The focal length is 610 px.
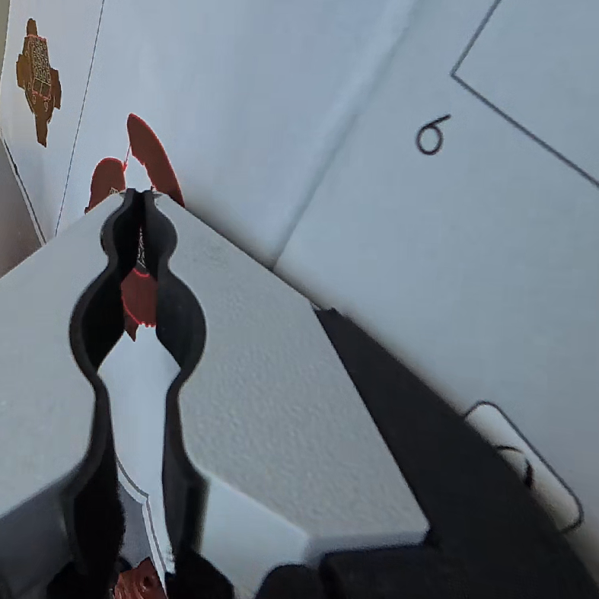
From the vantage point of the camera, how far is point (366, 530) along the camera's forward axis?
7.1cm

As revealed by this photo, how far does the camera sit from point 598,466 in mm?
81

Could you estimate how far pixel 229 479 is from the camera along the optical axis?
72 millimetres

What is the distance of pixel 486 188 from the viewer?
84 millimetres

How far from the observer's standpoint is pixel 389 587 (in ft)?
0.22

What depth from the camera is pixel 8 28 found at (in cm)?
23.6

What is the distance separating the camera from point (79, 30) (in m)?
0.17
